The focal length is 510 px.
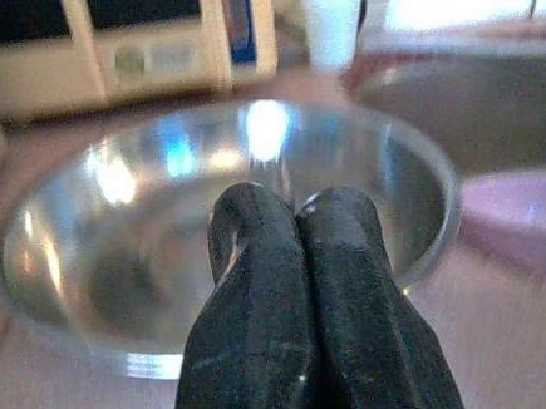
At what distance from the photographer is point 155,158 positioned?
24.8 cm

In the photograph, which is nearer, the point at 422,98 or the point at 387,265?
the point at 387,265

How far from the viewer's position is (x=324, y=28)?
397 mm

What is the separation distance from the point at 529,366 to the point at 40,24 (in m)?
0.319

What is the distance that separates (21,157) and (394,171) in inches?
9.16

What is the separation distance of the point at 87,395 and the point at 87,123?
23.0 cm

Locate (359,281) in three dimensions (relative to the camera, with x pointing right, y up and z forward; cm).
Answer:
(1.1, -1.0, 6.6)

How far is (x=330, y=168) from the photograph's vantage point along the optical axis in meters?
0.244

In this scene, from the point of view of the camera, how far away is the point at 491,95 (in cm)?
44.9

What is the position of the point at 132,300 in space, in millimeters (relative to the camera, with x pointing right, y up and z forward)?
(-55, -38, 196)

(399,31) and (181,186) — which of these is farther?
(399,31)

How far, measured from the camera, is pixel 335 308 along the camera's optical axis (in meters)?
0.064

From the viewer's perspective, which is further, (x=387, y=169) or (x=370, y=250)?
(x=387, y=169)

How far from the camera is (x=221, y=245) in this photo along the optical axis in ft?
0.289

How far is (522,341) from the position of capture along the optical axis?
0.561ft

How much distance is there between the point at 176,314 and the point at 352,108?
0.214 m

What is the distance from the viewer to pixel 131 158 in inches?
9.58

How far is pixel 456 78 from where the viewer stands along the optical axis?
1.436 ft

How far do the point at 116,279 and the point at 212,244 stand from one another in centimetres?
12.0

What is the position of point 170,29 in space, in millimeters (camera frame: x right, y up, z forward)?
(-67, 114, 324)

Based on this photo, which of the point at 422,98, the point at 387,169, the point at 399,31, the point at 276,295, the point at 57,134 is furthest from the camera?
the point at 399,31

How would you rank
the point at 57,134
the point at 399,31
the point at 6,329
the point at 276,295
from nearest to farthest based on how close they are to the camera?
1. the point at 276,295
2. the point at 6,329
3. the point at 57,134
4. the point at 399,31

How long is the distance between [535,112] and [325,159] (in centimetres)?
30.9
